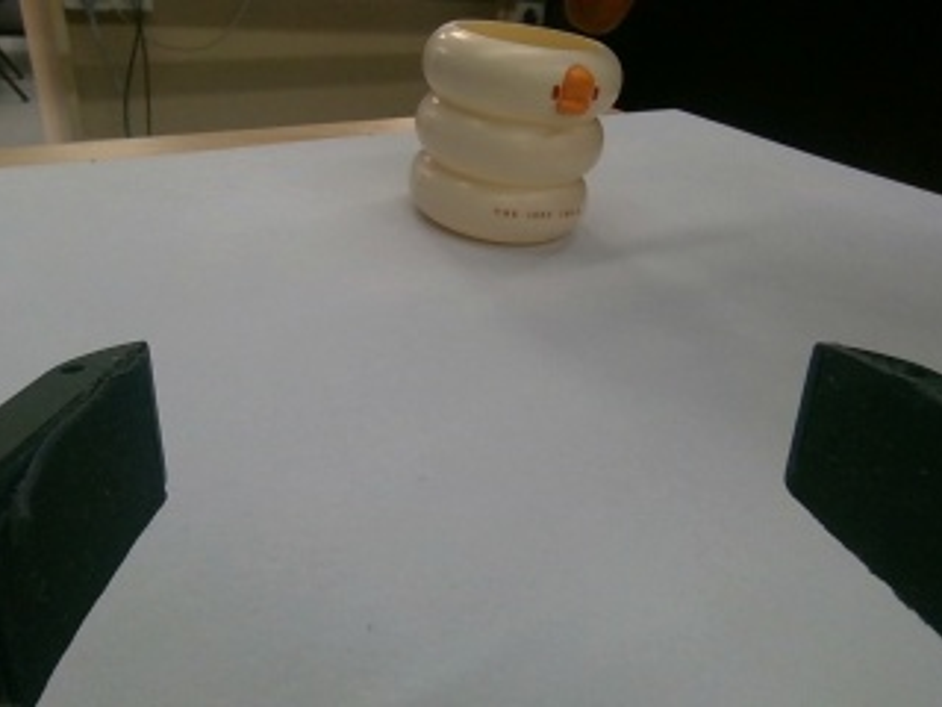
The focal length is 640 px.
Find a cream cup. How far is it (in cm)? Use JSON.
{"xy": [507, 154], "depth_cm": 31.7}
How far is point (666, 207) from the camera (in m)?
0.43
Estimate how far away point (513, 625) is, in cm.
16.2
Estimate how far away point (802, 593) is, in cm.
18.0
